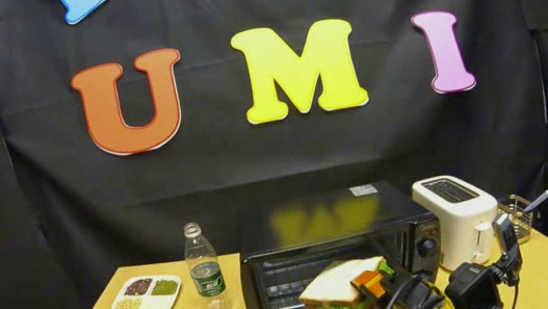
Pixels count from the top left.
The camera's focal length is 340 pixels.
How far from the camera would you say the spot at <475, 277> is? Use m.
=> 0.278 m
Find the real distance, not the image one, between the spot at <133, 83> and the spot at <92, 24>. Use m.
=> 0.251 m
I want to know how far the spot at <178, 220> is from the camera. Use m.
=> 0.867 m
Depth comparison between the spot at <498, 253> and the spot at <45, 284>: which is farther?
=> the spot at <45, 284>
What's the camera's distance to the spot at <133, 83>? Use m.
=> 0.816 m
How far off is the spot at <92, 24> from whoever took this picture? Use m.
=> 0.768 m
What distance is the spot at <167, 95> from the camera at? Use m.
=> 0.835 m
